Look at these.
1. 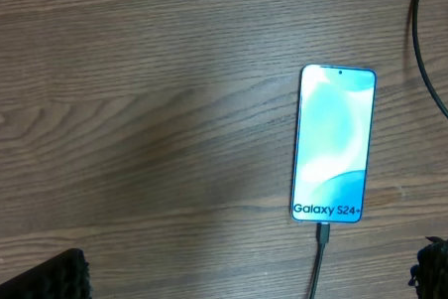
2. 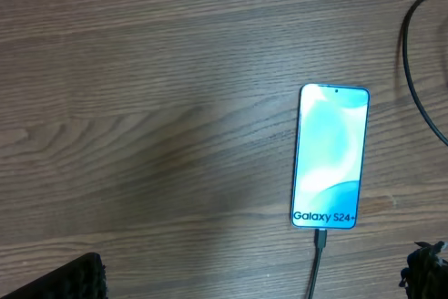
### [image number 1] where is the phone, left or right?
Right.

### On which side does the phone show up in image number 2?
Right.

